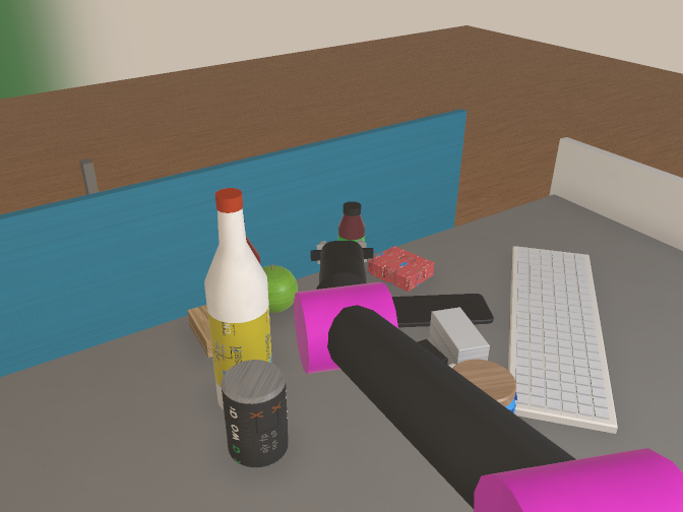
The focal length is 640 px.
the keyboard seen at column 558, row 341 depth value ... 95.4 cm
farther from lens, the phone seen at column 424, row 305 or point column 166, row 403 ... the phone seen at column 424, row 305
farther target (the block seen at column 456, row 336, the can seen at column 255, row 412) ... the block
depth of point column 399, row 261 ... 112.7 cm
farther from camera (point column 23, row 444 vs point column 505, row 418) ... point column 23, row 444
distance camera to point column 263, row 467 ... 76.1 cm
